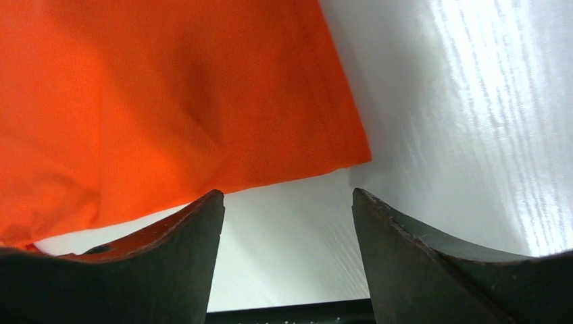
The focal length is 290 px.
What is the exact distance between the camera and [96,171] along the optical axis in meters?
0.208

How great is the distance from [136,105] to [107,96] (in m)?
0.021

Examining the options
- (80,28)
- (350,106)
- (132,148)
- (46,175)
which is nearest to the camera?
(350,106)

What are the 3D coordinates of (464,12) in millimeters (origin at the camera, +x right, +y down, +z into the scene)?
(64, -55, 104)

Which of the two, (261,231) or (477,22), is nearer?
(477,22)

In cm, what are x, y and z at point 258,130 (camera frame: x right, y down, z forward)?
(-1.6, -1.7, 15.2)

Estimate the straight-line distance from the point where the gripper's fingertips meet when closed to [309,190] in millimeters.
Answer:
19

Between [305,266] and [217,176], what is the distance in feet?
0.283

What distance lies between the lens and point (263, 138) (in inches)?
6.04

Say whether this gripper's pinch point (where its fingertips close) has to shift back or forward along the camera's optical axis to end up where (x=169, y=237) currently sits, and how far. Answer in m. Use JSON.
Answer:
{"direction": "back", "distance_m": 0.064}

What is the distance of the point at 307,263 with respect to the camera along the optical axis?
197 millimetres

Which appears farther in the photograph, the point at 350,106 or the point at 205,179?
the point at 205,179

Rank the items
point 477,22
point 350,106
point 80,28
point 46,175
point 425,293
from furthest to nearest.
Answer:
point 46,175 > point 80,28 > point 350,106 > point 477,22 > point 425,293

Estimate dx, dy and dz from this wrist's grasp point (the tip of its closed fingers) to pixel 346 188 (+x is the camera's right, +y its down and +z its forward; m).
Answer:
(0.031, -0.003, 0.007)

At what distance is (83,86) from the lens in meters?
0.174

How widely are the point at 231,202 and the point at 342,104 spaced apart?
0.098 meters

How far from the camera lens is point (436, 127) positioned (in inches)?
5.01

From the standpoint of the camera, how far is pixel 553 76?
10.6cm

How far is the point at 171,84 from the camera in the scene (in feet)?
0.503

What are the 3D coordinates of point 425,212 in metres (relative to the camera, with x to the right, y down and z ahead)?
(0.071, 0.026, 0.151)

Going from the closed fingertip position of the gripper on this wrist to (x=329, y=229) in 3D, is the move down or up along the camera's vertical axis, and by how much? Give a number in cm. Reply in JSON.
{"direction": "down", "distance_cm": 2.3}

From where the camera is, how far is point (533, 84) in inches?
4.28

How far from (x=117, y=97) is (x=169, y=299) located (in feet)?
0.438

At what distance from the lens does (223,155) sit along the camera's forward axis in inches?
6.58

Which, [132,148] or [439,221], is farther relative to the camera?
[132,148]

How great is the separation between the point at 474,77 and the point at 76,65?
0.673 feet

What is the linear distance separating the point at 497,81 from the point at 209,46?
0.124 metres
